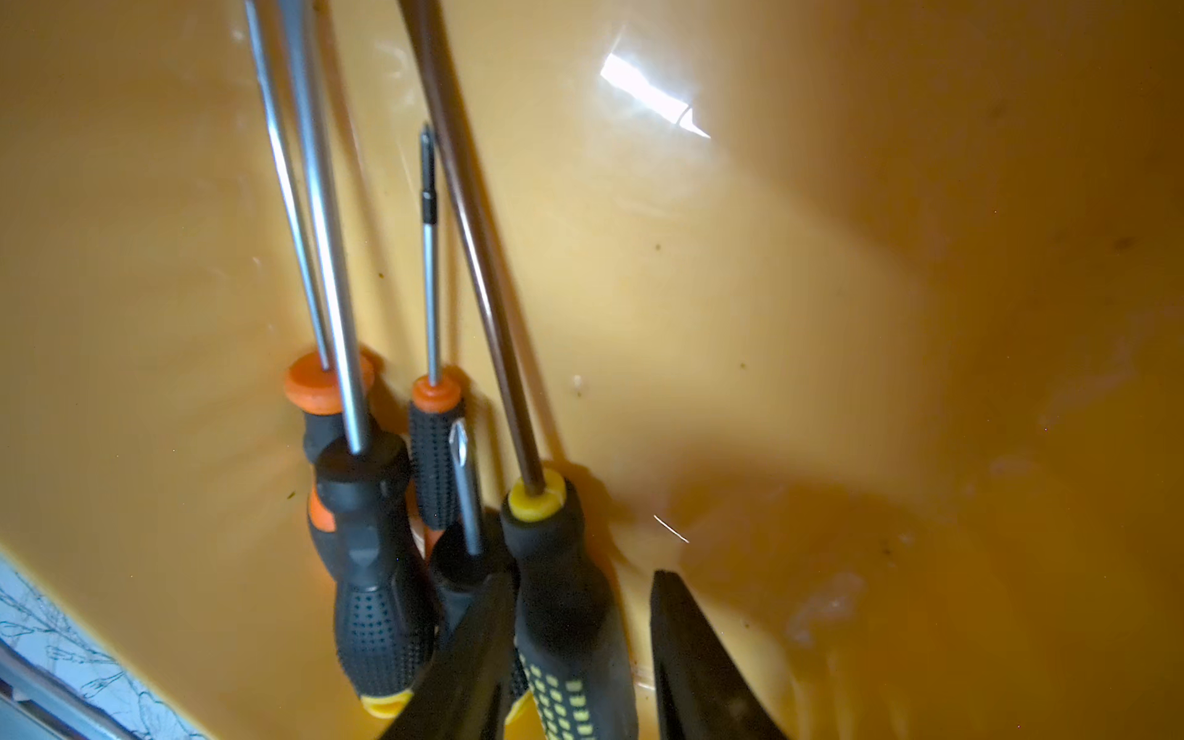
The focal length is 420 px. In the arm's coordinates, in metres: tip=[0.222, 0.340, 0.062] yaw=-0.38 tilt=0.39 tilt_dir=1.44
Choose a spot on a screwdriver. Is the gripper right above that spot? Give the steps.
Screwdriver: at (438, 402)
Going straight down, the gripper lands at: (585, 594)
Error right in the picture ≈ -0.035 m
Error up in the picture ≈ 0.041 m
Picture right, in the arm's axes = (cos(yaw), sin(yaw)) = (cos(-0.38), sin(-0.38)) = (0.929, -0.371)
Picture up, in the arm's axes = (-sin(yaw), cos(yaw)) = (0.371, 0.929)
Move = error right · picture right + error up · picture up = -0.035 · (0.929, -0.371) + 0.041 · (0.371, 0.929) = (-0.017, 0.051) m
New position = tip + move = (0.222, 0.340) + (-0.017, 0.051) = (0.205, 0.391) m
Distance to move = √((-0.017)² + 0.051²) = 0.054 m
Lined up (within 0.02 m)? 0.054 ≥ 0.02, so no
